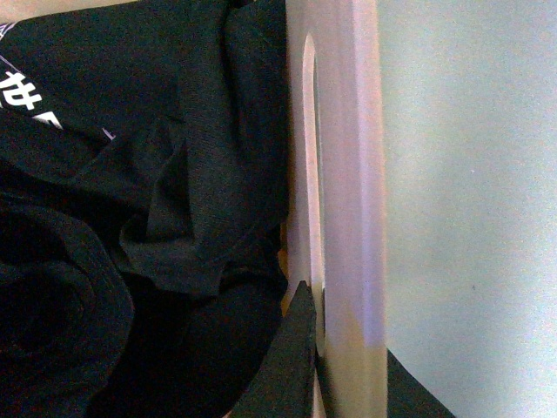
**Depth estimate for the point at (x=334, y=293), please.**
0.076 metres or so.

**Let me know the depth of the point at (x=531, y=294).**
0.284 metres, roughly.

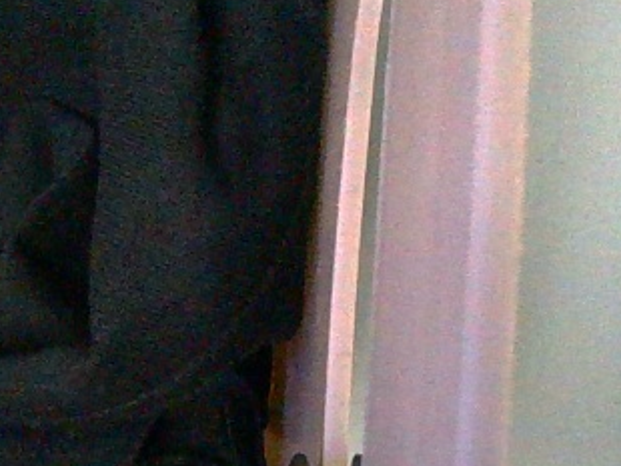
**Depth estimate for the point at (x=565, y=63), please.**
0.296 metres or so.

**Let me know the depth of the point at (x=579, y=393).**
0.285 metres, roughly.

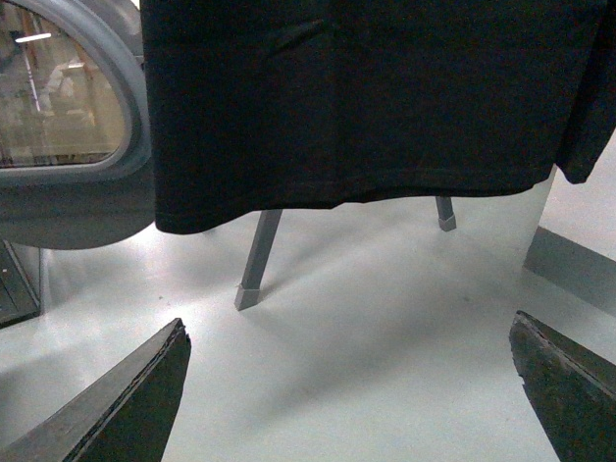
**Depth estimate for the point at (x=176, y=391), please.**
0.091 metres or so.

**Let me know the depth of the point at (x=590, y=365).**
0.076 metres, roughly.

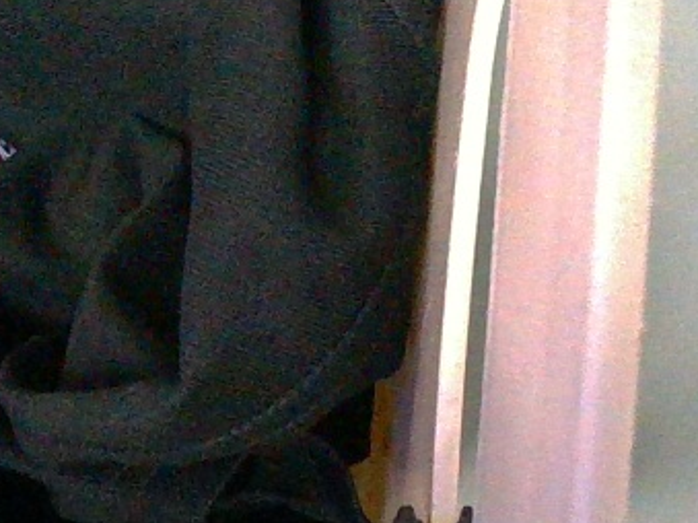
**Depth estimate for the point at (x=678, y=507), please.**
0.268 metres or so.

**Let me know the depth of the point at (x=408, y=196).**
0.131 metres, roughly.

